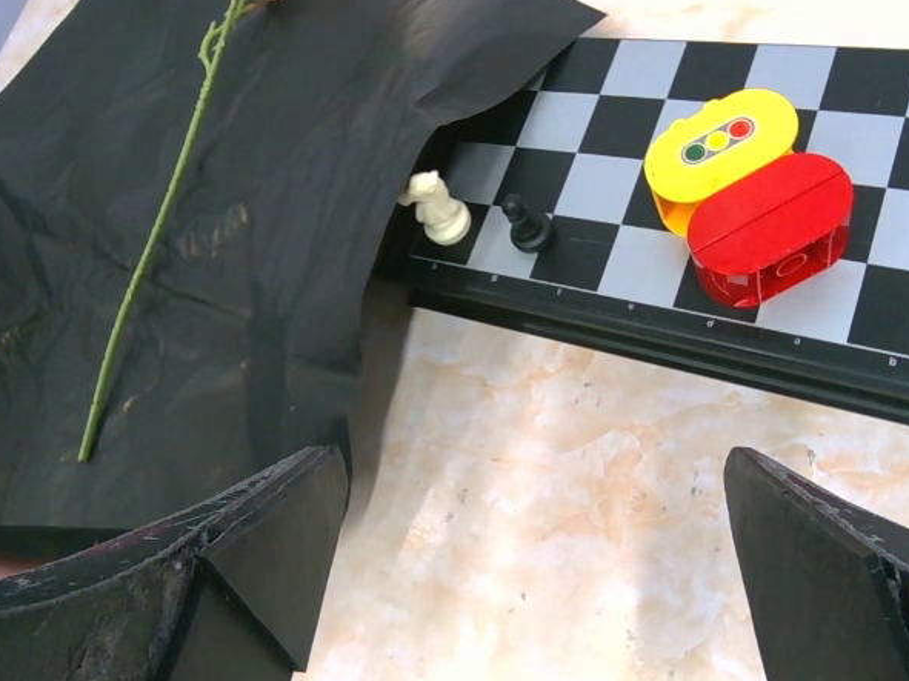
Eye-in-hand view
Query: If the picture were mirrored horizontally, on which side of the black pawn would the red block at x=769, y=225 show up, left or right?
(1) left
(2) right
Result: 1
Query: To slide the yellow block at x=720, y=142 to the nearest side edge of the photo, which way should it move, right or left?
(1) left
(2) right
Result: 2
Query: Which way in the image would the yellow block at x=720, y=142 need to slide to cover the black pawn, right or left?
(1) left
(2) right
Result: 1
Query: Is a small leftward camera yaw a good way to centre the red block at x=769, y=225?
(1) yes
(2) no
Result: 2
